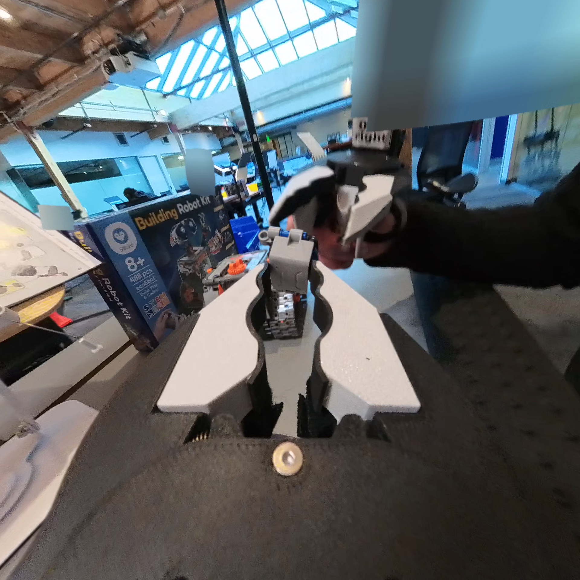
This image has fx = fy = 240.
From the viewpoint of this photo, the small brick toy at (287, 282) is 15.0cm away.
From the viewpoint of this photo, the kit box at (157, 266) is 40.3cm away.
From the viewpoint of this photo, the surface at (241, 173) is 340.1cm away.
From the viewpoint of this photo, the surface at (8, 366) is 106.9cm away.
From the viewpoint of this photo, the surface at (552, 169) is 306.7cm away.
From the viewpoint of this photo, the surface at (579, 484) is 15.0cm away.
